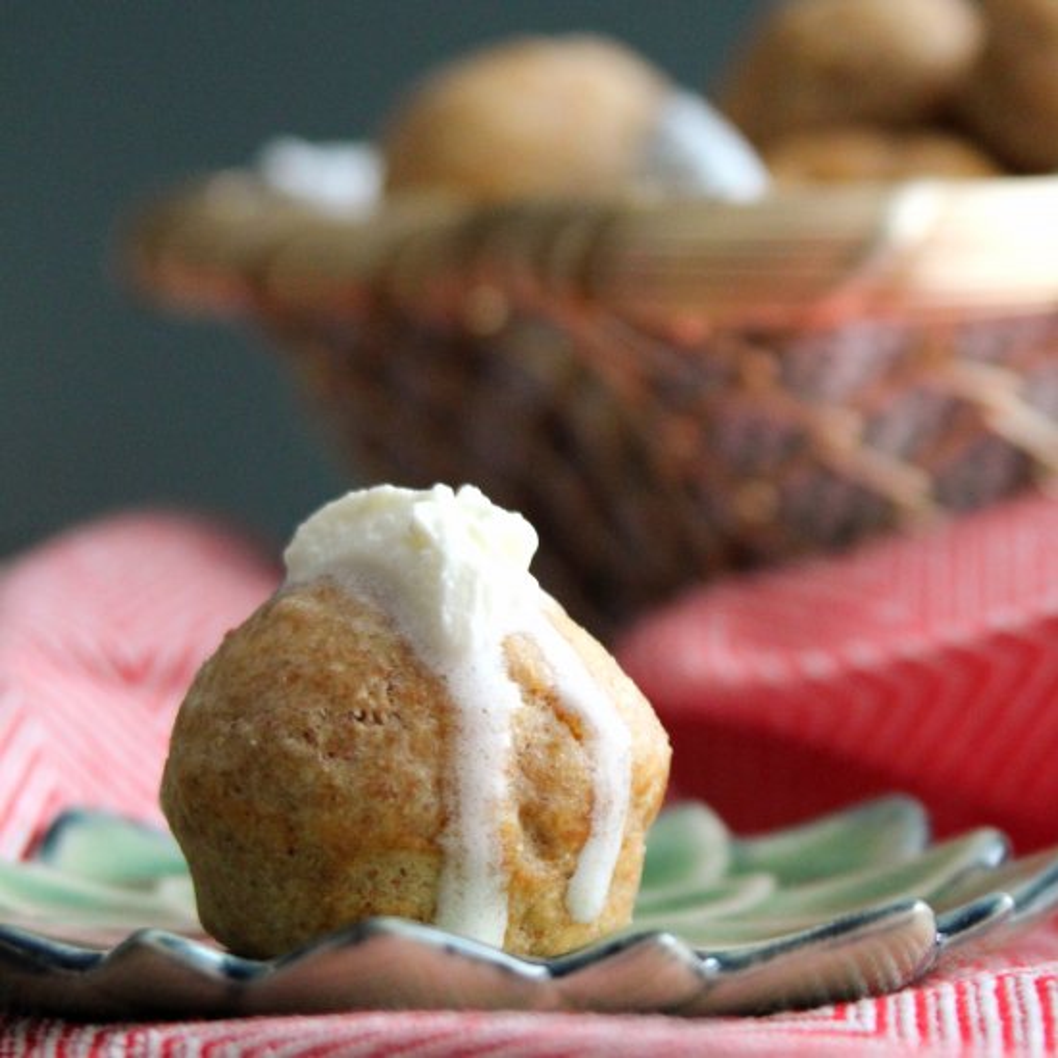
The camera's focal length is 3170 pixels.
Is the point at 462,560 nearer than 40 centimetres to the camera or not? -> Yes
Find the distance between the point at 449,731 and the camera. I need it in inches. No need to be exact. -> 13 inches
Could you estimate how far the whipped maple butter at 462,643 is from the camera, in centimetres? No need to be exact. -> 34 centimetres
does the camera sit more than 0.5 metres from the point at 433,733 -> No
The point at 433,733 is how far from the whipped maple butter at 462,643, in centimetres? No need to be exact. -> 1 centimetre
